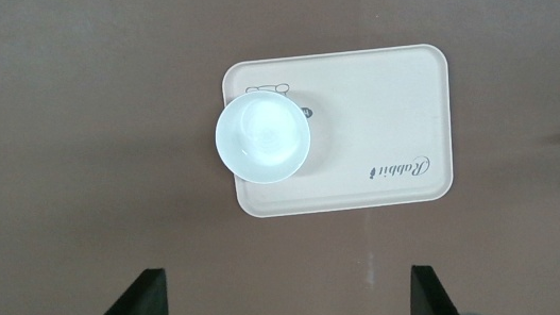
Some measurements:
Prompt: Compared with the jaws, is the tray at (399, 125) on the left or the right?
Response: right

Prompt: How much approach distance remains between the fingertips and the bowl at (262, 137)? (Unit: cm)
Response: 39.7cm

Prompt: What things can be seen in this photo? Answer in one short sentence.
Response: There is a white bowl, a pale tray with printing on it, a brown surface and two dark gripper tips.

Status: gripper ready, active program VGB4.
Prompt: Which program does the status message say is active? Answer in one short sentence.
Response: The active program is VGB4.

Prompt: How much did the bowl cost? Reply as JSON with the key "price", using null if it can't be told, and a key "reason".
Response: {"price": null, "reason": "The photo can't show what the bowl cost."}

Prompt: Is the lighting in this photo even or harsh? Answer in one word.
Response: Even

Prompt: Estimate how far the bowl at (262, 137) sits to the left or right of the gripper tips. (Unit: cm)
Response: 6.3cm left

